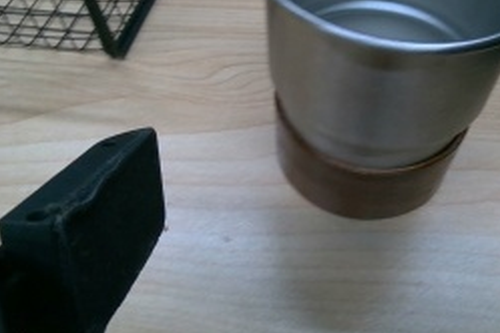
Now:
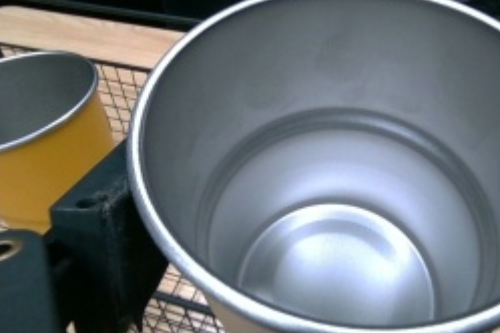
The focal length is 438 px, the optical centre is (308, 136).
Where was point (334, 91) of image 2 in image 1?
out of view
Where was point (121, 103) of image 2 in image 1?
out of view
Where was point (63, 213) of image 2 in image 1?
on the gripper
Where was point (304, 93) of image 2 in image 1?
out of view
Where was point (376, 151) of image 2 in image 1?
out of view
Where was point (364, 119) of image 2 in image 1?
out of view
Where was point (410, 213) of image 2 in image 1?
out of view
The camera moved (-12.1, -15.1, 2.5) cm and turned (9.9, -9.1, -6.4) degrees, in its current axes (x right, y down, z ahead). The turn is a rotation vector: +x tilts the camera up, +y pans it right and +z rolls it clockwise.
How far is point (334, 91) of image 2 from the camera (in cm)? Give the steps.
Same point in image 1: out of view, so can't triangulate
Estimated depth ≈ 10.4 cm
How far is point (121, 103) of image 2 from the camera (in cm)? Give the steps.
Same point in image 1: out of view, so can't triangulate
Estimated depth ≈ 39.7 cm
